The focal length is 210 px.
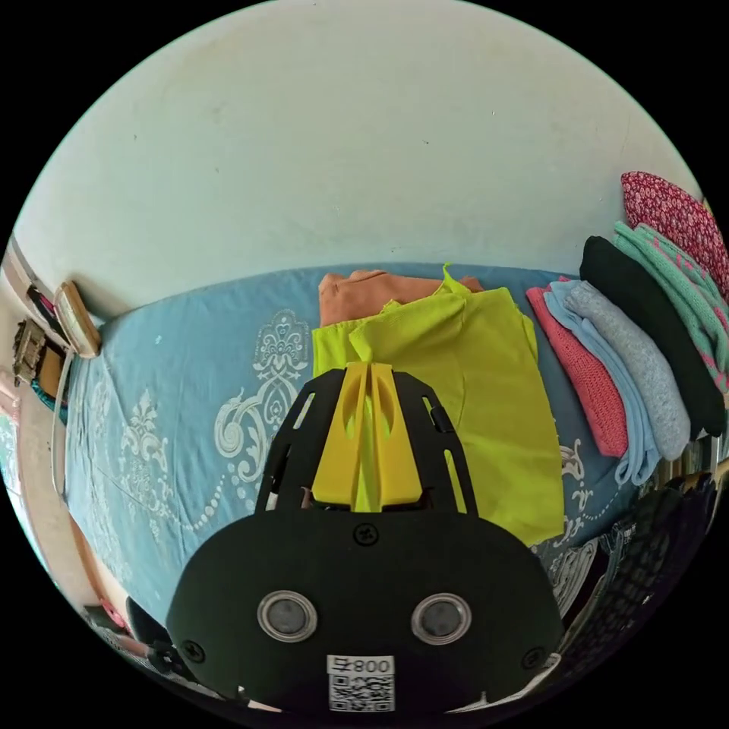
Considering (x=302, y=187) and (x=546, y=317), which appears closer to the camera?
(x=302, y=187)

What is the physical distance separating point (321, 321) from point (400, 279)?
0.152m

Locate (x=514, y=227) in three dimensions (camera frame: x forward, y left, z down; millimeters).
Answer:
(324, -320, -306)

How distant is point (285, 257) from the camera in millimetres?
432

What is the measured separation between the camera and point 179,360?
39.4 cm

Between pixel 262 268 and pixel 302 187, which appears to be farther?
pixel 262 268

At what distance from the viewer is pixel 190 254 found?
0.372m

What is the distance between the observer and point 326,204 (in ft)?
1.057

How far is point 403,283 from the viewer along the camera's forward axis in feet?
1.103

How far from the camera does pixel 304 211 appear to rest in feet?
1.091

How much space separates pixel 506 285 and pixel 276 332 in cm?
51.5

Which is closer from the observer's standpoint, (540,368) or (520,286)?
(540,368)

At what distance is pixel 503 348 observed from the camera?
0.285 meters

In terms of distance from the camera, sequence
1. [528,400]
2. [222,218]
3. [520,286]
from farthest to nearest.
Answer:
[520,286] → [222,218] → [528,400]

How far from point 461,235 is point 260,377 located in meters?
0.498

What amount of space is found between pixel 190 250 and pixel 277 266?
238 mm

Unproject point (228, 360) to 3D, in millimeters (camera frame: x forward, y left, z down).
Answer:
(382, 281, -21)

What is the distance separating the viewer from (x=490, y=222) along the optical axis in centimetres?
32.8

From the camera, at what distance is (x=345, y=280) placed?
34.5 cm

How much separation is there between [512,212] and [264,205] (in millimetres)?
493

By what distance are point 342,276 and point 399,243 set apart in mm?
163

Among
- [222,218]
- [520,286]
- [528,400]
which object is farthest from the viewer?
[520,286]

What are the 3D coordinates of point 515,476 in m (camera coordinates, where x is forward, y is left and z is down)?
(0.222, -0.203, 0.143)
